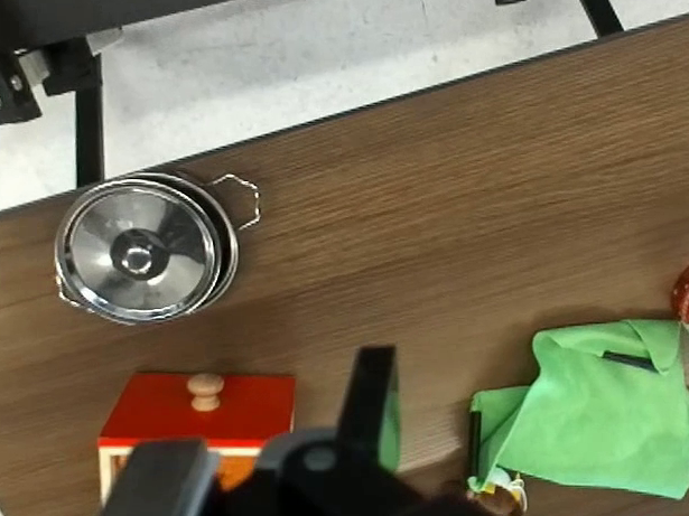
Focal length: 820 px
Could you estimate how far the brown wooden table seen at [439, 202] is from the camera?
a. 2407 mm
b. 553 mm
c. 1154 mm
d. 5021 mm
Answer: b. 553 mm
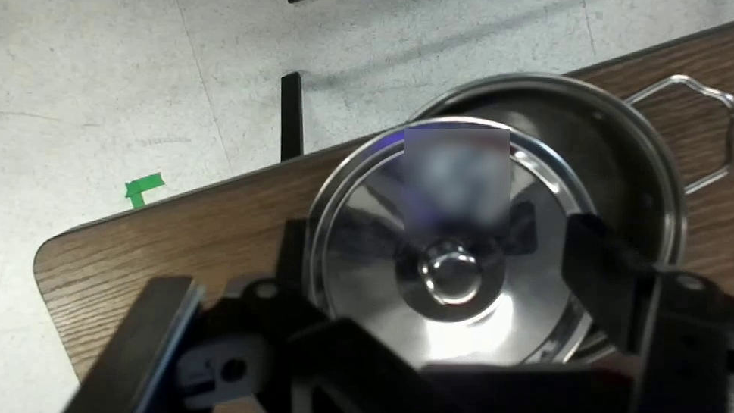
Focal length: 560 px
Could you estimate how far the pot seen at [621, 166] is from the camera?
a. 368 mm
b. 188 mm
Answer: b. 188 mm
